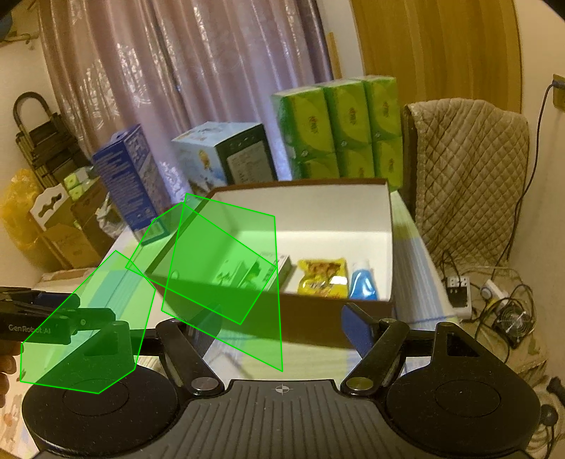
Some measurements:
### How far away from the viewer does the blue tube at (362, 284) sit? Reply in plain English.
From the lens, the blue tube at (362, 284) is about 37.6 cm away.

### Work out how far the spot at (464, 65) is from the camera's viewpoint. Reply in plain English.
Judging by eye, the spot at (464, 65) is 42.5 cm from the camera.

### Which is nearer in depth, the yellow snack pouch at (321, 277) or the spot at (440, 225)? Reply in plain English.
Comparing how far the yellow snack pouch at (321, 277) and the spot at (440, 225) are from the camera, the nearer is the yellow snack pouch at (321, 277).

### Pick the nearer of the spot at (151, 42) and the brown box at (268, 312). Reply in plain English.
In the comparison between the spot at (151, 42) and the brown box at (268, 312), the closer to the camera is the brown box at (268, 312).

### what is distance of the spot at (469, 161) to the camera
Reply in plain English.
The distance from the camera to the spot at (469, 161) is 53.2 cm.

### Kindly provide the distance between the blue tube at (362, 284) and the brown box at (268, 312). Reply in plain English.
The distance from the blue tube at (362, 284) to the brown box at (268, 312) is 15.2 cm.

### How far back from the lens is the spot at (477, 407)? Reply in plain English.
The camera depth at the spot at (477, 407) is 3.9 cm.

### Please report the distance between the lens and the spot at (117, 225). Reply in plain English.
From the viewpoint of this photo, the spot at (117, 225) is 113.0 cm away.

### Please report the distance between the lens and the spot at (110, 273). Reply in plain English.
From where the picture was taken, the spot at (110, 273) is about 58.0 cm away.

